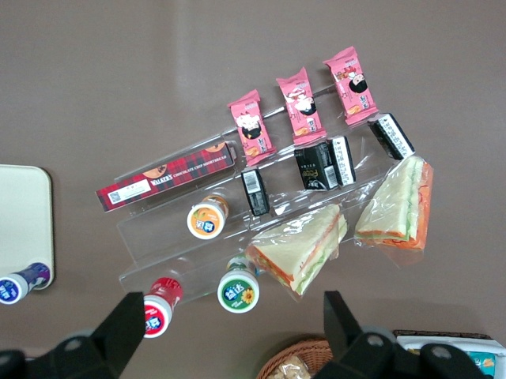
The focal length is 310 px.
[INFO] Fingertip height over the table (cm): 46.0
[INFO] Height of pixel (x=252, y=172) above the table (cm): 14.5
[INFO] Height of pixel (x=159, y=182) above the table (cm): 10.9
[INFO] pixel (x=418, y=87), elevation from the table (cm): 0.0
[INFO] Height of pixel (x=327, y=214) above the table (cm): 17.7
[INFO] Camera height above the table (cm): 60.6
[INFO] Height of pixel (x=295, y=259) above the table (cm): 24.8
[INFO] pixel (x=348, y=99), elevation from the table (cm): 6.6
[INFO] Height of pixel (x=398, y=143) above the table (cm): 14.2
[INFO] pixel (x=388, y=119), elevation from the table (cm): 14.3
